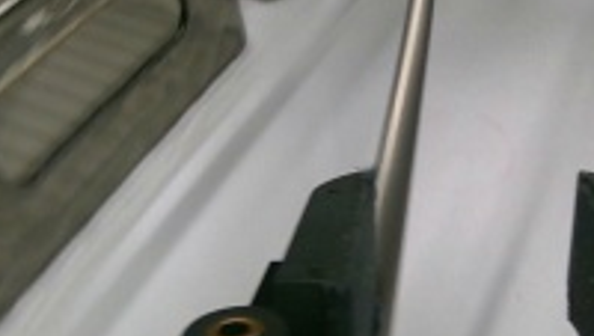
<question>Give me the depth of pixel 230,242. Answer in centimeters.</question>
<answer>It's roughly 21.6 centimeters from the lens.</answer>
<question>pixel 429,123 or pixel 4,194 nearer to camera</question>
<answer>Pixel 4,194 is nearer the lens.</answer>
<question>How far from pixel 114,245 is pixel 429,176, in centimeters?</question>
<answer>About 10.6 centimeters apart.</answer>
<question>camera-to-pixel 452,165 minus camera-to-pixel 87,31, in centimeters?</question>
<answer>My estimate is -6.5 centimeters.</answer>
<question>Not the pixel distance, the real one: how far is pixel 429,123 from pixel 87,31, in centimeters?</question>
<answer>It comes to 15.0 centimeters.</answer>
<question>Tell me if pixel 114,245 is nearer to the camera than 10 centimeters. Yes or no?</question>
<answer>No</answer>
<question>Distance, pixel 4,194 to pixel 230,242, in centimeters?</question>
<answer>It's about 6.4 centimeters.</answer>
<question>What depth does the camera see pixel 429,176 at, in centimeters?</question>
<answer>Estimated at 22.3 centimeters.</answer>
